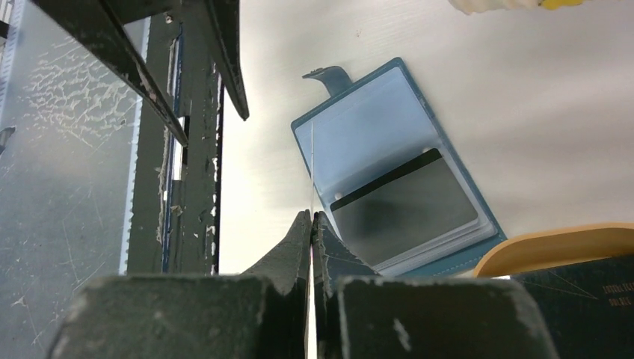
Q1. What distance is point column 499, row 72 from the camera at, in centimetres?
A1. roughly 21.8 centimetres

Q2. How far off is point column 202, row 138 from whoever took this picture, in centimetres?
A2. roughly 32.5 centimetres

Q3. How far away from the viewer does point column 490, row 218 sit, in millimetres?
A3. roughly 200 millimetres

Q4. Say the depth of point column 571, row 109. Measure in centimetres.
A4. roughly 19.6 centimetres

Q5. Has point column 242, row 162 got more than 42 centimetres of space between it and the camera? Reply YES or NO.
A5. NO

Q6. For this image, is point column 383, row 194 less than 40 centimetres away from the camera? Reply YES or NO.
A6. YES

